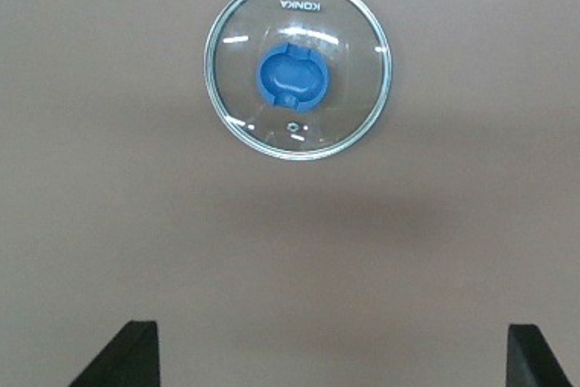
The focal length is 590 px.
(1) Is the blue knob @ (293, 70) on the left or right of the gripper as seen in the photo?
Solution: Left.
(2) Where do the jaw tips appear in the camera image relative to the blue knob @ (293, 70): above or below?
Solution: Below.
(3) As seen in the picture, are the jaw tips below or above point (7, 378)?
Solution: Above.
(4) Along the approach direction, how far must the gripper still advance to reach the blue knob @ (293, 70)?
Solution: About 35.8 centimetres.
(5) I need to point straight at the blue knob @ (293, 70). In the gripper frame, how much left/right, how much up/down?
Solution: 6.0 centimetres to the left, 6.7 centimetres up.
